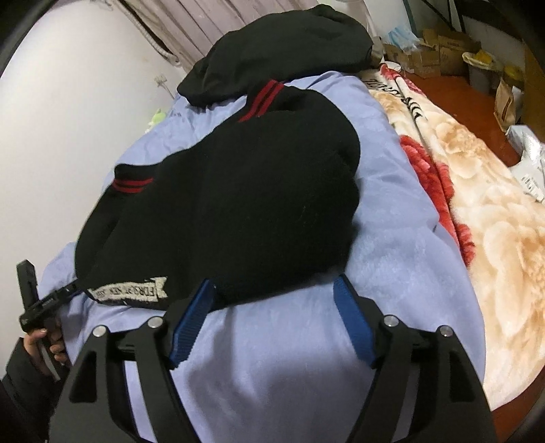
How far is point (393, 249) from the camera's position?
11.0 cm

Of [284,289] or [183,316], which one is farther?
[284,289]

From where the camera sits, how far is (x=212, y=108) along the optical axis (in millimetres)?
550

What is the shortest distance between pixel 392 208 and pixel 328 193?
48mm

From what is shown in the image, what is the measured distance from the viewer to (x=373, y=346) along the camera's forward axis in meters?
0.063

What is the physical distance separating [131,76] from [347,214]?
162.8 centimetres

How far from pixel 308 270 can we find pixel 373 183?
0.273 feet

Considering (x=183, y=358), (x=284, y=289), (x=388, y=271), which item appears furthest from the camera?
(x=284, y=289)

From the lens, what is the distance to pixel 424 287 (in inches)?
3.60

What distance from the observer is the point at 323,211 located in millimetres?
124

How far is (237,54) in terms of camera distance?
0.418 m

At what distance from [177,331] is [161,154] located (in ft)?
1.854

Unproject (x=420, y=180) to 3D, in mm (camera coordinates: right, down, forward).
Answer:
(152, -47, 173)

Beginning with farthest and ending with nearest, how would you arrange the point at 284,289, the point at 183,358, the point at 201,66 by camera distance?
the point at 201,66
the point at 284,289
the point at 183,358

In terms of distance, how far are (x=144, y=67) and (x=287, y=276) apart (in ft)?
5.841

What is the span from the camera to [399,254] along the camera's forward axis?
107 mm

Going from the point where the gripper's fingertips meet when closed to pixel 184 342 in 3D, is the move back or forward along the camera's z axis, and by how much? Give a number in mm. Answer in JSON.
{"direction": "back", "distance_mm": 58}

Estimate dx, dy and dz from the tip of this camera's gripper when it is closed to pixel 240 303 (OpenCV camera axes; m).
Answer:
(-0.023, 0.017, 0.007)

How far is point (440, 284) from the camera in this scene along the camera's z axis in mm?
87

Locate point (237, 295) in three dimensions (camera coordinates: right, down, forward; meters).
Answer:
(-0.023, 0.046, 0.133)

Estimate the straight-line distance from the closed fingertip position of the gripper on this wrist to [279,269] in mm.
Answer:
11

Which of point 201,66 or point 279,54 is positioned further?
point 201,66

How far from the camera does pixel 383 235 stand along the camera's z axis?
0.117 m

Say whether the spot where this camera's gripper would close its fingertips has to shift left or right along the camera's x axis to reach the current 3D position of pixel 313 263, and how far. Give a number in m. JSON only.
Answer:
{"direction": "right", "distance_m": 0.024}

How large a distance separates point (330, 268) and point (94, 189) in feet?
3.510

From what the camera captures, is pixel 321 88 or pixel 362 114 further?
pixel 321 88

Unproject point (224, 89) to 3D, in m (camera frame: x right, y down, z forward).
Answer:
(-0.134, -0.379, 0.479)
